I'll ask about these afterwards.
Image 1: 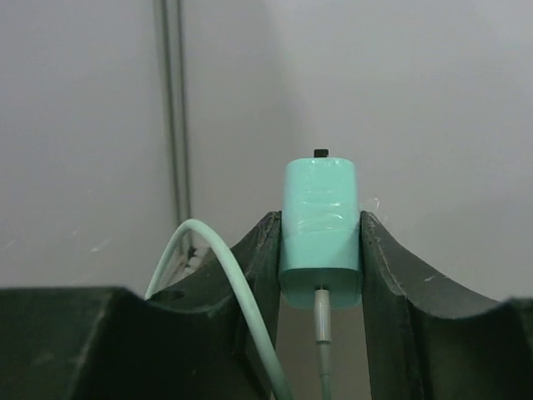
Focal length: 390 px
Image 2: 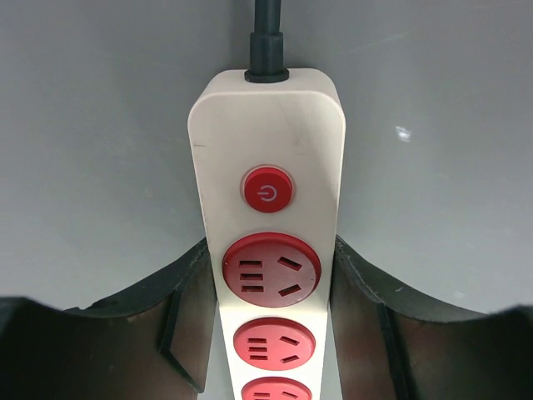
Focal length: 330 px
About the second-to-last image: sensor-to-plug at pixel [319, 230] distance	12.8cm.
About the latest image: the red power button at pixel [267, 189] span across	1.5cm.
